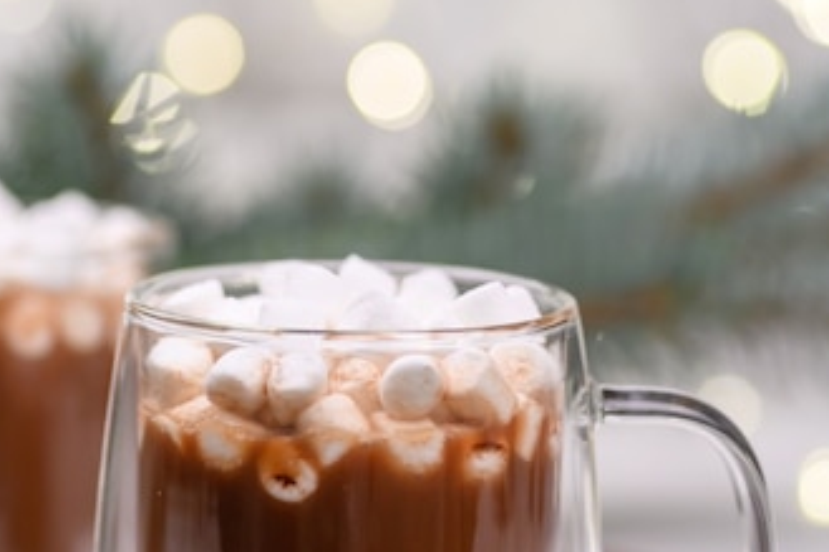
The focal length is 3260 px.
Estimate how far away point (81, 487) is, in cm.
71.0
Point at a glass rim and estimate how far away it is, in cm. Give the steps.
Location: (248, 331)
Opposite edges: (127, 301), (575, 306)
Apparent size = sqrt((575 - 127)^2 + (306 - 301)^2) = 448 px
Physical size: about 8.6 cm
Depth = focal length * physical size / apparent size = 3260 * 8.6 / 448 = 62.6 cm
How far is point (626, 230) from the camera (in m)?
0.854
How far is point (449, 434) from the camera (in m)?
0.594
